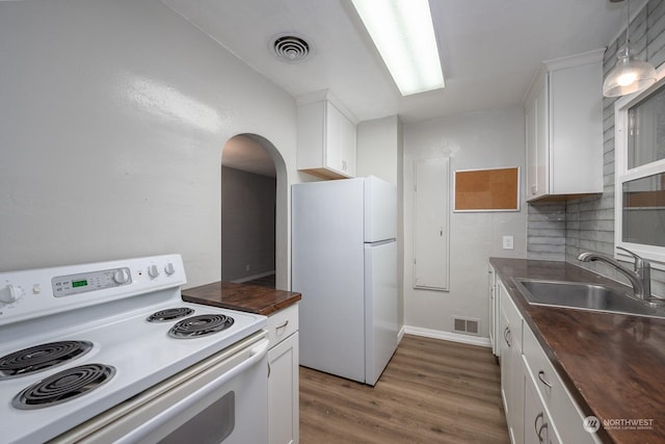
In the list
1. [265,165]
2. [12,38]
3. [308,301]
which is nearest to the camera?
[12,38]

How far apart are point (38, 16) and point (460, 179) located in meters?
3.07

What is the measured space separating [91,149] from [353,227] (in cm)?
159

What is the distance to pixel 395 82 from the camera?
214 centimetres

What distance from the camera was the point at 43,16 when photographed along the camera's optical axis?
989 mm

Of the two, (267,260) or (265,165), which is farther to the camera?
(267,260)

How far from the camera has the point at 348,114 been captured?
2727 mm

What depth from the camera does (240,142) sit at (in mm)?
3760

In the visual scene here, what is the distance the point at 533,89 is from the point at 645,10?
2.91 feet

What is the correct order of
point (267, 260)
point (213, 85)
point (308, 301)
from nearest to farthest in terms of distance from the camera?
point (213, 85) < point (308, 301) < point (267, 260)

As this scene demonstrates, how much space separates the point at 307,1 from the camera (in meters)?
1.38

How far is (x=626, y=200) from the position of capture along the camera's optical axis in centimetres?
154

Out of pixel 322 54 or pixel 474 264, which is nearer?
pixel 322 54

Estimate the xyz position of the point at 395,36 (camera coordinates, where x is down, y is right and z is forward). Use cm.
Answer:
(-111, 38, 162)

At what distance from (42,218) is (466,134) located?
3.22 metres

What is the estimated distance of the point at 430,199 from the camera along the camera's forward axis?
2.96m

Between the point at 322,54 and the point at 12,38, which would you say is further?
the point at 322,54

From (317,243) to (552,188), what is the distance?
1.78m

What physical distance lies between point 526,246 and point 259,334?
267 cm

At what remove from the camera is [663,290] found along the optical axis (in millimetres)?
1253

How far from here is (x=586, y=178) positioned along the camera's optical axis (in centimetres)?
182

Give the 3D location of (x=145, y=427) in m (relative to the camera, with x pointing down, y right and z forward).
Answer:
(0.50, -0.45, 0.66)

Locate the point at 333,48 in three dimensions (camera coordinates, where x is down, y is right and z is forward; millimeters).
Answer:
(-1116, 3, 1731)
